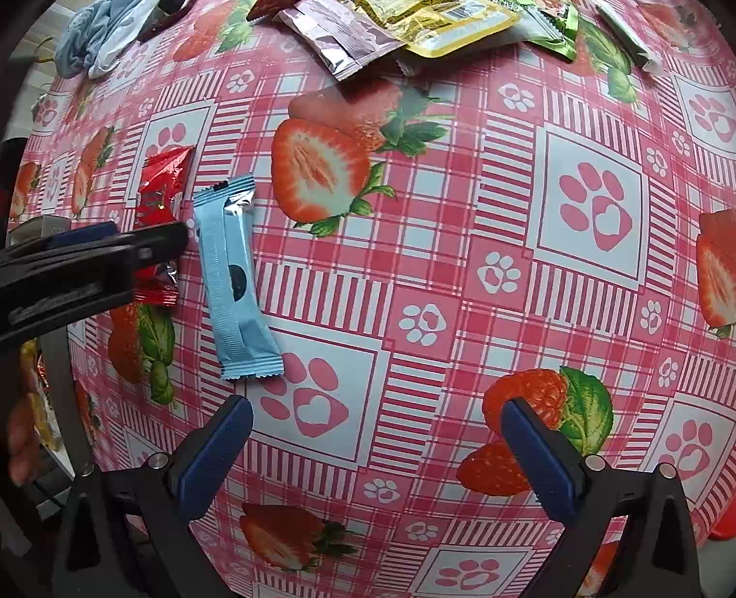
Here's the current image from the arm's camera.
the spot at [193, 261] further from lens than the spot at [525, 421]
(Y/N)
Answer:
Y
how far away is the spot at [525, 299] from the camera in this shot
Measure in millimetres. A rough figure will do.
Answer:
roughly 134 mm
The spot at [348, 470]: less than 70 mm from camera? (Y/N)
Answer:
N
